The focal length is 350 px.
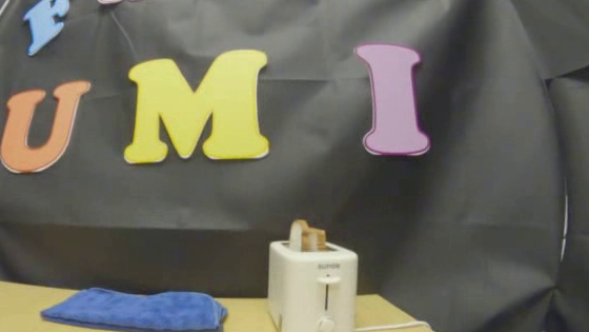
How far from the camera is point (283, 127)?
778 millimetres

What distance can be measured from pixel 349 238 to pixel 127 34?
0.906 meters

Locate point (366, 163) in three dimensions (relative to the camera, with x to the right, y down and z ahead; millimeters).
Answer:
(161, -9, 744)

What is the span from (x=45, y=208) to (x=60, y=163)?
144 mm

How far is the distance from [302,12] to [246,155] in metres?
0.493

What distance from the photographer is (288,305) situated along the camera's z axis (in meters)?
0.505

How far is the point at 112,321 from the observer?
1.571ft

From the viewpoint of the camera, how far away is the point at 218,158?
773mm

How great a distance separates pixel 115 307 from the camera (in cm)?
54.2

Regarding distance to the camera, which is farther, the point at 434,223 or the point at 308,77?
the point at 308,77

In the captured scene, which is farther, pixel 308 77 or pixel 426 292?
pixel 308 77

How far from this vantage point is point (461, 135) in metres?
0.730

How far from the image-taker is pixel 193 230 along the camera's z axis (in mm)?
727

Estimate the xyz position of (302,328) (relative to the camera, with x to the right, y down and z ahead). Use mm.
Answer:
(19, 294, 487)

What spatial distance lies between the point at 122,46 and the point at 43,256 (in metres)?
0.720

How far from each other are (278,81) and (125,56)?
18.13 inches

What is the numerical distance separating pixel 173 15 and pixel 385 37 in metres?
0.599

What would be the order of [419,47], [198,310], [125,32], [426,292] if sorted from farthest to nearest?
[125,32] > [419,47] > [426,292] > [198,310]

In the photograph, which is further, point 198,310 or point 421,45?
point 421,45

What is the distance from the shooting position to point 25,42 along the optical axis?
0.891 metres

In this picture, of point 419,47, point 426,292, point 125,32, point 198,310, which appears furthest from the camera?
point 125,32

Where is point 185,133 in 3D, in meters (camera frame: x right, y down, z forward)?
(-0.260, -0.096, 0.789)

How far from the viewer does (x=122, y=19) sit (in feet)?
2.897
